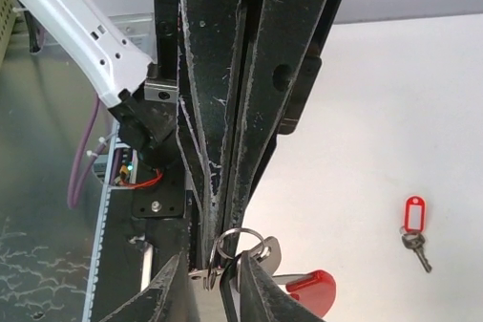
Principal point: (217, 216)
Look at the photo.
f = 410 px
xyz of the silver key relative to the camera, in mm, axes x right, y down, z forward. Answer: [240, 29, 498]
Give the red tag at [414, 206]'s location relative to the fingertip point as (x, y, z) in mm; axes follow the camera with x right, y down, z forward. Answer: [247, -28, 359]
